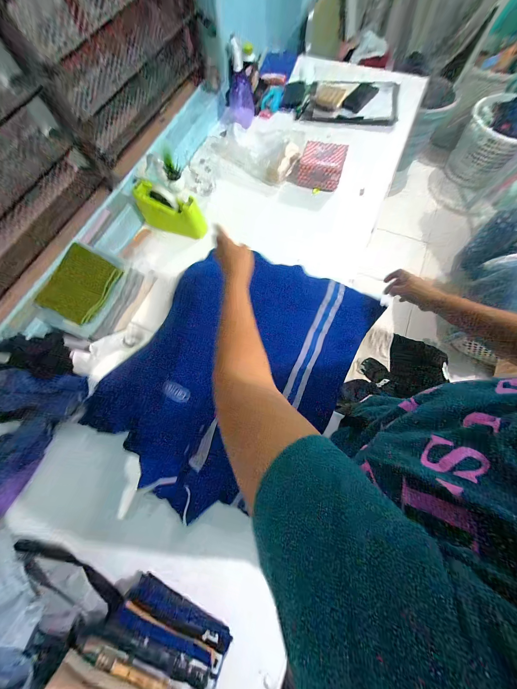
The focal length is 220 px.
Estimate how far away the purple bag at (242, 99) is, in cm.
78.9
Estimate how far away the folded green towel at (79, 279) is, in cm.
53.2
